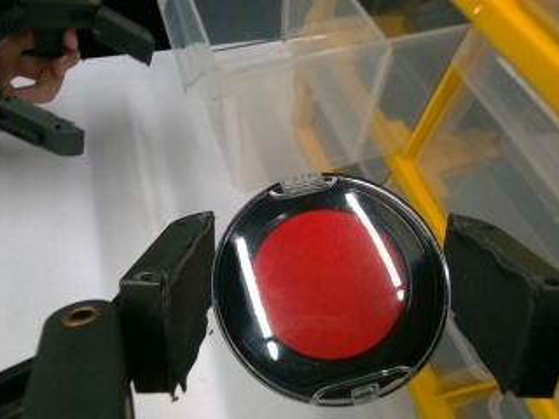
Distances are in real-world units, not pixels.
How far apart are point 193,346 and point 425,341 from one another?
0.158ft

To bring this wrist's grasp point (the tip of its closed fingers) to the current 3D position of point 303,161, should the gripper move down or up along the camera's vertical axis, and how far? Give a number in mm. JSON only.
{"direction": "up", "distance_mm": 34}

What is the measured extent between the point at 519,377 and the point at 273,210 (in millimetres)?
60

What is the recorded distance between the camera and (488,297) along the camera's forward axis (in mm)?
78

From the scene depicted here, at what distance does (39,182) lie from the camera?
325mm

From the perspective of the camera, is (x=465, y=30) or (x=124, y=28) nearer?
(x=465, y=30)

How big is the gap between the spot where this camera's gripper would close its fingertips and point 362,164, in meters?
0.14

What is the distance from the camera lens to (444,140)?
0.19 metres

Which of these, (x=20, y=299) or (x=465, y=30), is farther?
(x=20, y=299)

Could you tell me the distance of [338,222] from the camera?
87 millimetres

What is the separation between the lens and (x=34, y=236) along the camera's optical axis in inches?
11.79

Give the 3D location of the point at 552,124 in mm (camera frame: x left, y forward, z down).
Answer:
(-95, 129, -30)

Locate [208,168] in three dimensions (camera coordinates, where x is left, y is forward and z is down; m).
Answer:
(0.064, 0.348, -0.037)

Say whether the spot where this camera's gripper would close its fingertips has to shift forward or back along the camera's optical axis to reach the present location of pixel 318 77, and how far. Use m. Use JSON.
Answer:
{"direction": "forward", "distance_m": 0.046}

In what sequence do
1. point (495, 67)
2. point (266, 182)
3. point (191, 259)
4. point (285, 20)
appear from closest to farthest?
point (191, 259)
point (495, 67)
point (266, 182)
point (285, 20)

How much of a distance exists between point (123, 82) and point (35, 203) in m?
0.15

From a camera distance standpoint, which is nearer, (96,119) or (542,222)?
(542,222)

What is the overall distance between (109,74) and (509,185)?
1.279ft

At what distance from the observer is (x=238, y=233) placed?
0.09 meters

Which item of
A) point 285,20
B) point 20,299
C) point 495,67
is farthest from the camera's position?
point 20,299

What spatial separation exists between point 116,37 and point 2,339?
220mm

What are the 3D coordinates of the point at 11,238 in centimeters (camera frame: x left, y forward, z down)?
(20.7, 29.7, 2.2)

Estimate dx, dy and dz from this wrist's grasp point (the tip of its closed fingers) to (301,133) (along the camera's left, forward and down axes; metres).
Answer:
(0.002, 0.070, -0.045)

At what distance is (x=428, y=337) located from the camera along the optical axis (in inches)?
2.95

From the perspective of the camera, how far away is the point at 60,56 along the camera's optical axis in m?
0.27

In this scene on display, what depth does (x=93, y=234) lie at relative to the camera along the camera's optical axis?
30.4cm

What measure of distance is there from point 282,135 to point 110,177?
0.704 feet
